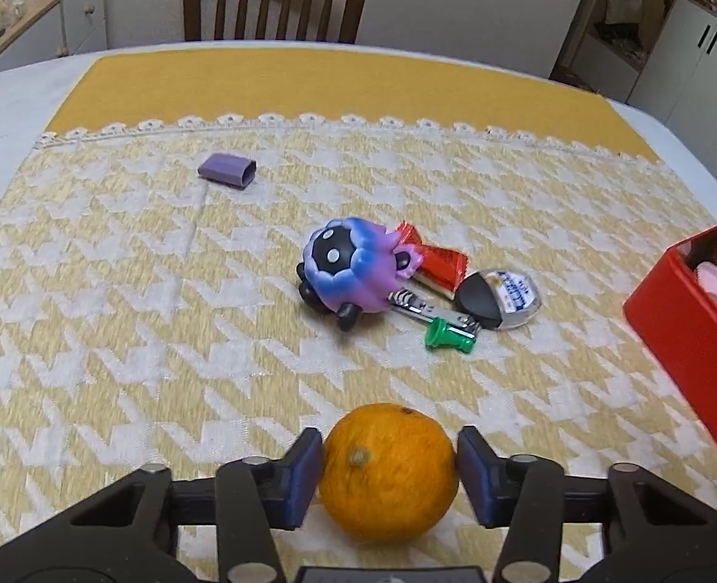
Of the red packet at (434, 262) and the yellow patterned cloth at (144, 346), the more distant from the viewpoint is the red packet.
Seen from the camera, the purple-blue toy at (347, 269) lies at a depth of 8.8 inches.
The camera depth at the small purple case at (226, 169) is 12.0 inches.
Straight-line distance, the purple-blue toy at (347, 269) to the red packet at (434, 262): 2.6 inches.
The orange at (388, 471) has a depth from the camera of 4.6 inches.
The camera depth at pixel (34, 198) is 11.1 inches.
Weighing pixel (472, 534) against the nail clipper at (413, 302) for camera distance, the nearer is pixel (472, 534).
The estimated distance from the nail clipper at (413, 302) to the small purple case at (226, 169) is 6.2 inches.
